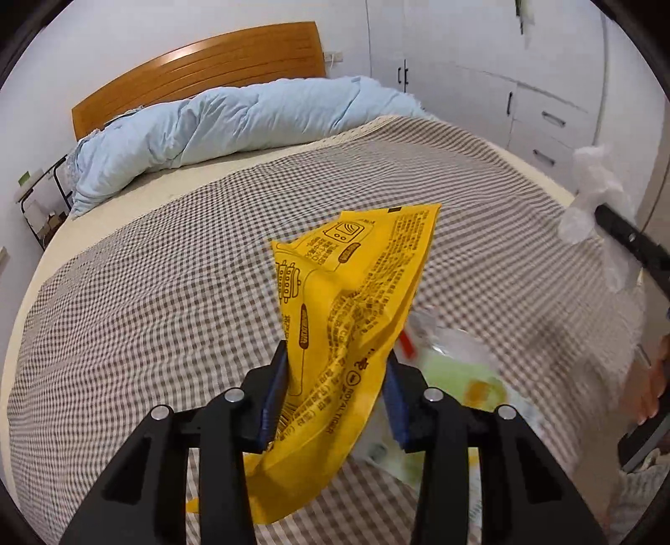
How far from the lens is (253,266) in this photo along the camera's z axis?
360mm

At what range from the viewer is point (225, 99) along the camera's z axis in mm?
553

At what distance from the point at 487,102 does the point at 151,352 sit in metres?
1.586

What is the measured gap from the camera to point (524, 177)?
49.7 centimetres

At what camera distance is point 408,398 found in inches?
2.93

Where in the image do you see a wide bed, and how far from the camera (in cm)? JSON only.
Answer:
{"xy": [167, 268], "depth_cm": 38.0}

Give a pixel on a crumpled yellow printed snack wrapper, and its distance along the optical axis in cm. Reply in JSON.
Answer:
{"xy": [356, 285], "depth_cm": 10.9}

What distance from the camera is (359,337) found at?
9.3 cm

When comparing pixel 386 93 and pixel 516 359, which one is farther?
pixel 386 93

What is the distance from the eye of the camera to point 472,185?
1.549ft

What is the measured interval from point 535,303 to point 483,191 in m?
0.287

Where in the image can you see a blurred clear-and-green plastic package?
(456, 364)

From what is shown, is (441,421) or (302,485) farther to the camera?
(302,485)

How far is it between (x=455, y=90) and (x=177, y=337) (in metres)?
1.649

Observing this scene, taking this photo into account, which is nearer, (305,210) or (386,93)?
(305,210)

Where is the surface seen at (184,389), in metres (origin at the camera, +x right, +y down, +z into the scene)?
(-0.169, 0.121, 0.240)

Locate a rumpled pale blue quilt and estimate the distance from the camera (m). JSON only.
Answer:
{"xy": [217, 121], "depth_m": 0.582}

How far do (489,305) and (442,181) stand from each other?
314 millimetres

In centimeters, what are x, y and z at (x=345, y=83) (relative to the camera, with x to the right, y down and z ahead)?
(4.6, -68.6, 68.9)

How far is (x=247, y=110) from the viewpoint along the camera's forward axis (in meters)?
0.589

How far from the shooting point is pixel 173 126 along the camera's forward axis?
619mm
